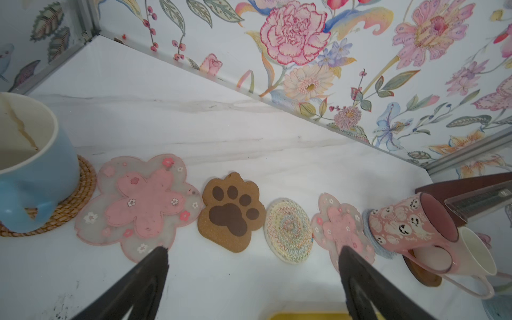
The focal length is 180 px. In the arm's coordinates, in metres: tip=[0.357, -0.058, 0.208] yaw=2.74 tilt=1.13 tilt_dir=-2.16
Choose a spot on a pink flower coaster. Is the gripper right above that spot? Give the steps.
Pink flower coaster: pixel (146, 202)
Spot straight below the gripper: (196, 282)
Error right in the picture ≈ -0.088 m
Error up in the picture ≈ 0.091 m
Picture right, in the arm's axes = (cos(yaw), sin(yaw)) = (cos(2.74), sin(2.74)) = (-0.920, 0.391)
Picture up, in the arm's axes = (-sin(yaw), cos(yaw)) = (-0.391, -0.920)
Move = error right × picture right + error up × picture up = -0.088 × (-0.920, 0.391) + 0.091 × (-0.391, -0.920) = (0.045, -0.118) m
New position = tip + move = (0.357, -0.058) + (0.045, -0.118) = (0.402, -0.176) m
Distance to move = √(0.045² + (-0.118)²) = 0.126 m
Lined up (within 0.02 m)? 0.126 ≥ 0.02, so no
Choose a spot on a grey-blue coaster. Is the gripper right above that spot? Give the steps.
Grey-blue coaster: pixel (381, 251)
Spot straight below the gripper: (196, 282)
Error right in the picture ≈ 0.389 m
Error up in the picture ≈ 0.056 m
Picture right, in the arm's axes = (cos(yaw), sin(yaw)) = (cos(2.74), sin(2.74)) = (-0.920, 0.391)
Picture up, in the arm's axes = (-sin(yaw), cos(yaw)) = (-0.391, -0.920)
Move = error right × picture right + error up × picture up = 0.389 × (-0.920, 0.391) + 0.056 × (-0.391, -0.920) = (-0.380, 0.101) m
New position = tip + move = (0.357, -0.058) + (-0.380, 0.101) = (-0.023, 0.043) m
Distance to move = √((-0.380)² + 0.101²) = 0.393 m
Lined up (within 0.02 m)? 0.393 ≥ 0.02, so no
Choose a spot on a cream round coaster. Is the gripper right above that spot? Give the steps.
Cream round coaster: pixel (288, 230)
Spot straight below the gripper: (196, 282)
Error right in the picture ≈ 0.153 m
Error up in the picture ≈ 0.076 m
Picture right, in the arm's axes = (cos(yaw), sin(yaw)) = (cos(2.74), sin(2.74)) = (-0.920, 0.391)
Picture up, in the arm's axes = (-sin(yaw), cos(yaw)) = (-0.391, -0.920)
Move = error right × picture right + error up × picture up = 0.153 × (-0.920, 0.391) + 0.076 × (-0.391, -0.920) = (-0.170, -0.010) m
New position = tip + move = (0.357, -0.058) + (-0.170, -0.010) = (0.187, -0.068) m
Distance to move = √((-0.170)² + (-0.010)²) = 0.170 m
Lined up (within 0.02 m)? 0.170 ≥ 0.02, so no
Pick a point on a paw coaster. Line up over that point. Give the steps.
Paw coaster: pixel (233, 214)
Spot straight below the gripper: (196, 282)
Error right in the picture ≈ 0.045 m
Error up in the picture ≈ 0.091 m
Picture right, in the arm's axes = (cos(yaw), sin(yaw)) = (cos(2.74), sin(2.74)) = (-0.920, 0.391)
Picture up, in the arm's axes = (-sin(yaw), cos(yaw)) = (-0.391, -0.920)
Move = error right × picture right + error up × picture up = 0.045 × (-0.920, 0.391) + 0.091 × (-0.391, -0.920) = (-0.077, -0.066) m
New position = tip + move = (0.357, -0.058) + (-0.077, -0.066) = (0.280, -0.124) m
Distance to move = √((-0.077)² + (-0.066)²) = 0.101 m
Lined up before the move (within 0.02 m)? 0.101 ≥ 0.02, so no
